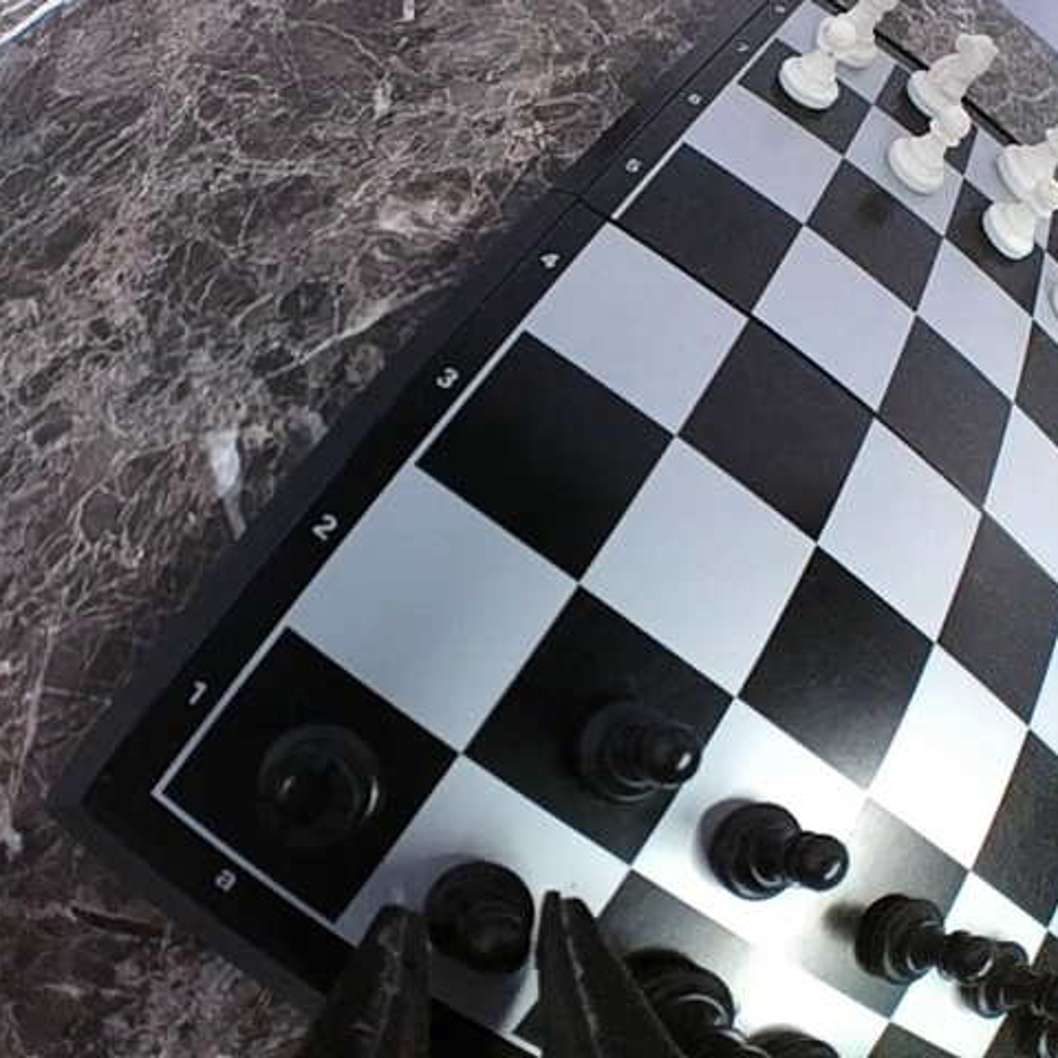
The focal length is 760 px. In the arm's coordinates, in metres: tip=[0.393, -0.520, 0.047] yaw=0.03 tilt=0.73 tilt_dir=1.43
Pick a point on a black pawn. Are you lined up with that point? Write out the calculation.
Black pawn: pixel (761, 854)
Where the gripper would land, going straight down: (483, 932)
Offset right in the picture ≈ 0.042 m
Offset up in the picture ≈ 0.008 m
Picture right, in the arm's axes = (cos(yaw), sin(yaw)) = (cos(0.03), sin(0.03)) = (1.000, 0.030)
Picture up, in the arm's axes = (-sin(yaw), cos(yaw)) = (-0.030, 1.000)
Move = offset right × picture right + offset up × picture up = 0.042 × (1.000, 0.030) + 0.008 × (-0.030, 1.000) = (0.042, 0.009) m
New position = tip + move = (0.393, -0.520) + (0.042, 0.009) = (0.435, -0.511) m
Distance to move = √(0.042² + 0.009²) = 0.043 m
Lined up (within 0.02 m)? 0.043 ≥ 0.02, so no
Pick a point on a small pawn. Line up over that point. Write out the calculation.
Small pawn: pixel (918, 155)
Where the gripper would land, going straight down: (483, 932)
Offset right in the picture ≈ 0.111 m
Offset up in the picture ≈ 0.156 m
Picture right, in the arm's axes = (cos(yaw), sin(yaw)) = (cos(0.03), sin(0.03)) = (1.000, 0.030)
Picture up, in the arm's axes = (-sin(yaw), cos(yaw)) = (-0.030, 1.000)
Move = offset right × picture right + offset up × picture up = 0.111 × (1.000, 0.030) + 0.156 × (-0.030, 1.000) = (0.106, 0.159) m
New position = tip + move = (0.393, -0.520) + (0.106, 0.159) = (0.499, -0.361) m
Distance to move = √(0.106² + 0.159²) = 0.191 m
Already lined up (within 0.02 m)? 0.191 ≥ 0.02, so no
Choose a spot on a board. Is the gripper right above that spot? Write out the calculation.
Board: pixel (765, 461)
Where the gripper would land, going straight down: (483, 932)
Offset right in the picture ≈ 0.052 m
Offset up in the picture ≈ 0.072 m
Picture right, in the arm's axes = (cos(yaw), sin(yaw)) = (cos(0.03), sin(0.03)) = (1.000, 0.030)
Picture up, in the arm's axes = (-sin(yaw), cos(yaw)) = (-0.030, 1.000)
Move = offset right × picture right + offset up × picture up = 0.052 × (1.000, 0.030) + 0.072 × (-0.030, 1.000) = (0.050, 0.074) m
New position = tip + move = (0.393, -0.520) + (0.050, 0.074) = (0.443, -0.446) m
Distance to move = √(0.050² + 0.074²) = 0.089 m
Lined up (within 0.02 m)? 0.089 ≥ 0.02, so no
